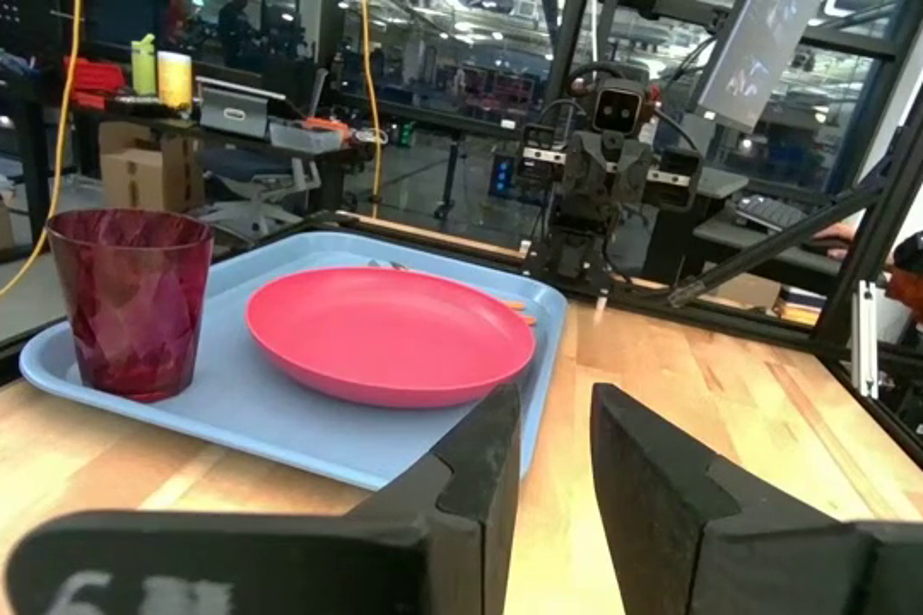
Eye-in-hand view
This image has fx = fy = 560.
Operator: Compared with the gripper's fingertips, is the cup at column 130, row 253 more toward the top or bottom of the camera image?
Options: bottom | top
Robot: top
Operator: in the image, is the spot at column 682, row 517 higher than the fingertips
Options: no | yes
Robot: no
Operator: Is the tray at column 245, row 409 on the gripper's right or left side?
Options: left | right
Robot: left
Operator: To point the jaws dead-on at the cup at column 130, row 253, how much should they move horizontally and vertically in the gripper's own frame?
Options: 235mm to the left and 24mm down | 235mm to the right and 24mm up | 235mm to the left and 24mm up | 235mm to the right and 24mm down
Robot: 235mm to the left and 24mm down
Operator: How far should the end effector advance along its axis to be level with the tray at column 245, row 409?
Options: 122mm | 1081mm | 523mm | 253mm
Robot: 253mm
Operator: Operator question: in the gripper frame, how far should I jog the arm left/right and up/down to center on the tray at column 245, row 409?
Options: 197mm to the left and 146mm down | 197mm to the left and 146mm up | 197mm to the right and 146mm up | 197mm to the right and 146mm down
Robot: 197mm to the left and 146mm down
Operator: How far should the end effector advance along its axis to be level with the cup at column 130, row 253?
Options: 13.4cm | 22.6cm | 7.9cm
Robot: 22.6cm
